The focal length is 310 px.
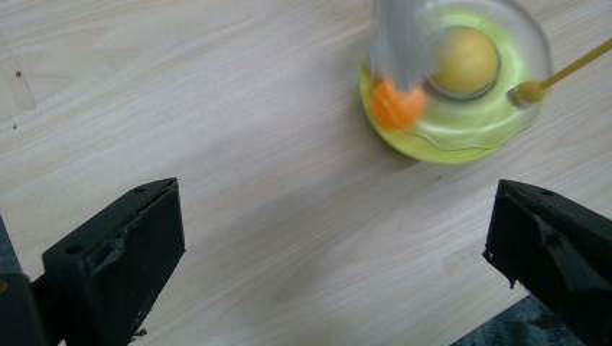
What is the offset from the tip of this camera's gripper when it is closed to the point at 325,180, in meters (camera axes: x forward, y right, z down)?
(0.074, 0.002, -0.003)

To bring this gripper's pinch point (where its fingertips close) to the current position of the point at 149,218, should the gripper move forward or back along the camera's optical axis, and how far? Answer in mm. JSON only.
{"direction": "back", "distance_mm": 39}

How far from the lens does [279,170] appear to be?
0.186m

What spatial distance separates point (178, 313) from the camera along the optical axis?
0.168 m

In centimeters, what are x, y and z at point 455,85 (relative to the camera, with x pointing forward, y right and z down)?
(13.8, 6.6, -3.9)

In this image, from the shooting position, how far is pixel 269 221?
18.1 cm

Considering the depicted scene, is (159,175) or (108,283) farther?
(159,175)

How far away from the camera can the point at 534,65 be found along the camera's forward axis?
140 millimetres

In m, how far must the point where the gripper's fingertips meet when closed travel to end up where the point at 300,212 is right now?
0.072

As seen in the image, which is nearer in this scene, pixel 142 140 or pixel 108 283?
pixel 108 283

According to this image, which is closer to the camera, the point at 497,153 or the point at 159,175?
the point at 159,175

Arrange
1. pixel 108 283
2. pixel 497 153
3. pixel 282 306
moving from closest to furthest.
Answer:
pixel 108 283
pixel 282 306
pixel 497 153

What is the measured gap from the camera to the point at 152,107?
0.186m

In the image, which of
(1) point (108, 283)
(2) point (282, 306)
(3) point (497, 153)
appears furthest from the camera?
(3) point (497, 153)

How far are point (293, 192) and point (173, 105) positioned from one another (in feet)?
0.291

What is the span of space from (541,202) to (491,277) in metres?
0.139

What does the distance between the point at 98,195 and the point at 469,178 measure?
0.221 metres

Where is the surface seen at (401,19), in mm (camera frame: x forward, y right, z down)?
(140, 43, -69)

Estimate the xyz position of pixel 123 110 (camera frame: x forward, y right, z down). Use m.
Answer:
(0.184, -0.108, -0.037)

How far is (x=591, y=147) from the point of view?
0.209 metres

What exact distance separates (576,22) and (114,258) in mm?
310

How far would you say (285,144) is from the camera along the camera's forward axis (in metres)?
0.189

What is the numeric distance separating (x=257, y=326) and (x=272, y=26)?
181 mm

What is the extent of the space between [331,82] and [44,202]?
7.04 inches

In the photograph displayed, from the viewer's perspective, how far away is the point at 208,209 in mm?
179

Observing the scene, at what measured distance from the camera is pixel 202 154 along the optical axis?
0.604 feet

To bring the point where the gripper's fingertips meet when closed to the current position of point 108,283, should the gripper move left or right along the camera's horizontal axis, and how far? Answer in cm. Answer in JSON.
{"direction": "left", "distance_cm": 4.9}
